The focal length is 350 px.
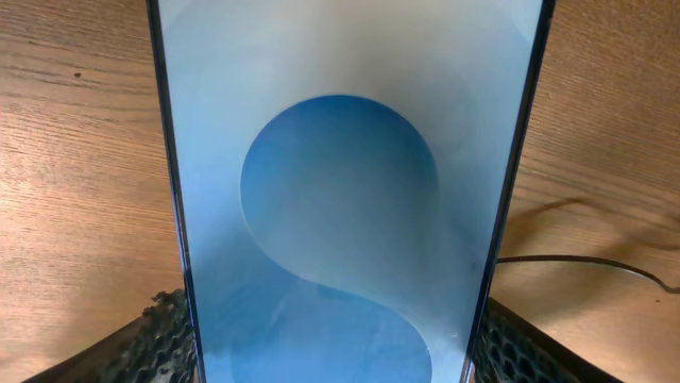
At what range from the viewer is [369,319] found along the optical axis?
0.081 meters

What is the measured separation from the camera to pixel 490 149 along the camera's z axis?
69 millimetres

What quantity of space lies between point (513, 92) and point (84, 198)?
23.7 centimetres

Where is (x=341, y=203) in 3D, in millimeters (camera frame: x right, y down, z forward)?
(0, 2, 72)

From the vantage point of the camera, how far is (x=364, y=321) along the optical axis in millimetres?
81

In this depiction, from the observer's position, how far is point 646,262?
29.8 cm

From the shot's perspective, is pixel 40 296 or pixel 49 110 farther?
pixel 40 296

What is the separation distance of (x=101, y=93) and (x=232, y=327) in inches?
6.28

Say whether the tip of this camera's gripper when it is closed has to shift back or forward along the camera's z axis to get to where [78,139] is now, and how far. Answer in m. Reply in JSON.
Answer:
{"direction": "forward", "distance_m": 0.093}

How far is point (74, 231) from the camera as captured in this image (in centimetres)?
21.9

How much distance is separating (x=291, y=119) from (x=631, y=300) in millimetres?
407

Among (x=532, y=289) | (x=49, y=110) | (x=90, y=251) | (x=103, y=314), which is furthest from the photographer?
(x=532, y=289)

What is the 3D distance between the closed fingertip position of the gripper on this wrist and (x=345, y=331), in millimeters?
13

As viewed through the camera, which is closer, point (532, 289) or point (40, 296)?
point (40, 296)

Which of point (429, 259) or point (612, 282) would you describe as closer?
point (429, 259)

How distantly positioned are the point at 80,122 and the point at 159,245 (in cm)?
9.0

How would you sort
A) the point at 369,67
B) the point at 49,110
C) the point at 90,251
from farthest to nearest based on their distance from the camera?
the point at 90,251 > the point at 49,110 > the point at 369,67

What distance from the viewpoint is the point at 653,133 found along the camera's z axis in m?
0.226

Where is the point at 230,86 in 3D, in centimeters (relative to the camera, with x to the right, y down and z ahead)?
(-2.0, -1.9, 6.3)

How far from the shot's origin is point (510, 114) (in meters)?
0.066

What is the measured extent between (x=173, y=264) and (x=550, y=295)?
31.8cm

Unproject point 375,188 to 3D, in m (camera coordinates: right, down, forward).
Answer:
(0.007, -0.001, 0.071)

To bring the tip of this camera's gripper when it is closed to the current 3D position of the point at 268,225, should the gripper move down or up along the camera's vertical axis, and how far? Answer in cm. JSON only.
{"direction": "up", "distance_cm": 2.7}

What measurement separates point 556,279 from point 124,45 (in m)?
0.353

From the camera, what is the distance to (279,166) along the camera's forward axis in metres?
0.069

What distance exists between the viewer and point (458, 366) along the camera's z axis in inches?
3.43

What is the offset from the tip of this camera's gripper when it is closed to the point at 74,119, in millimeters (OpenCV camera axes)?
(-141, -72, 86)
